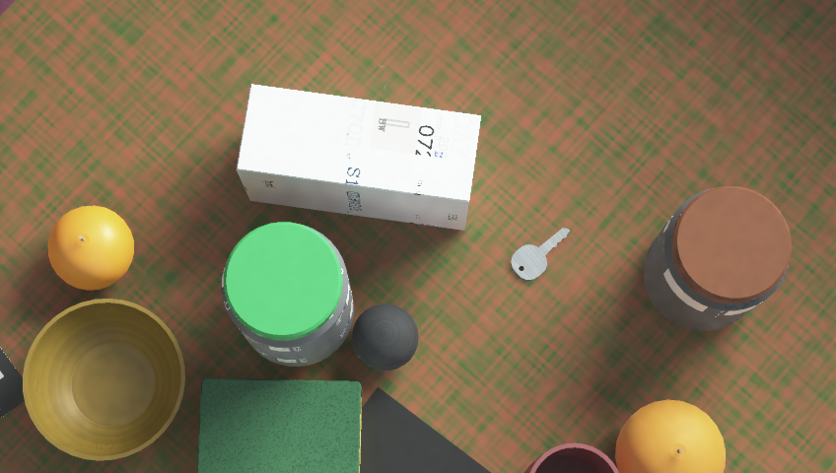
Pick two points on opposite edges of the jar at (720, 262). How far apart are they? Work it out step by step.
Real span ≈ 8.2 cm
Opposite edges: (673, 215), (760, 302)
Span in pixels = √((760 − 673)² + (302 − 215)²) = 123 px
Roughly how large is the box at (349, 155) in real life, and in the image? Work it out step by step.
Real span ≈ 16.1 cm
Opposite edges: (242, 141), (472, 173)
Span in pixels = √((472 − 242)² + (173 − 141)²) = 232 px
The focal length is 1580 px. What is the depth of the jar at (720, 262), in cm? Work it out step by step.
Depth = focal length × real span ÷ span in pixels = 1580 × 8.2 ÷ 123 = 105.3 cm
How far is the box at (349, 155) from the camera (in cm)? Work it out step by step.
Depth = focal length × real span ÷ span in pixels = 1580 × 16.1 ÷ 232 = 109.6 cm
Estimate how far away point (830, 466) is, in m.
1.15
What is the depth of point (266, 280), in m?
1.04
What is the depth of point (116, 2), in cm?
121.7
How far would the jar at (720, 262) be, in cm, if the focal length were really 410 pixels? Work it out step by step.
Depth = focal length × real span ÷ span in pixels = 410 × 8.2 ÷ 123 = 27.3 cm
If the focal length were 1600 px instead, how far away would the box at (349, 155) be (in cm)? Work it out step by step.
Depth = focal length × real span ÷ span in pixels = 1600 × 16.1 ÷ 232 = 111.0 cm
